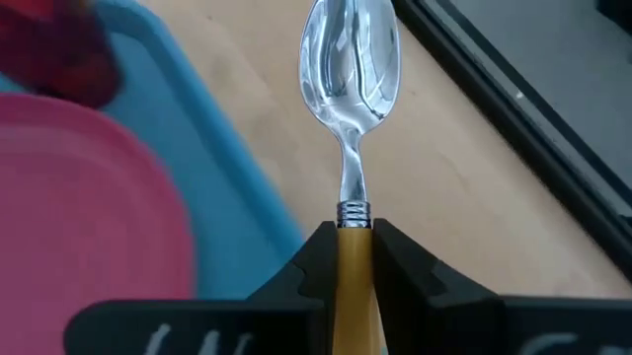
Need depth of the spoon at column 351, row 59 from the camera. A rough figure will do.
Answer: About 10 centimetres
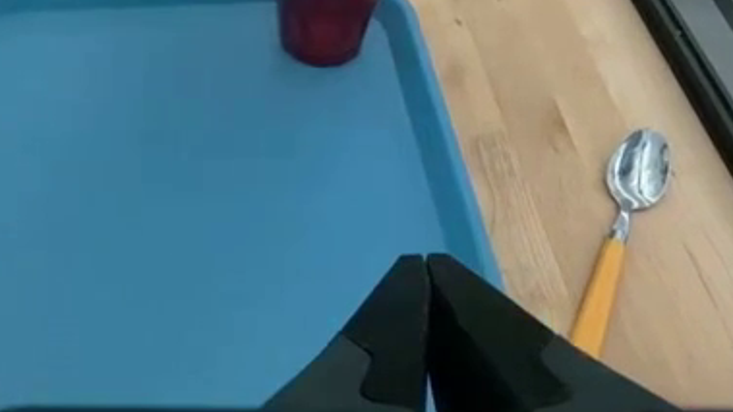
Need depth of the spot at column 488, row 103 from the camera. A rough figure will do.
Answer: About 46 centimetres
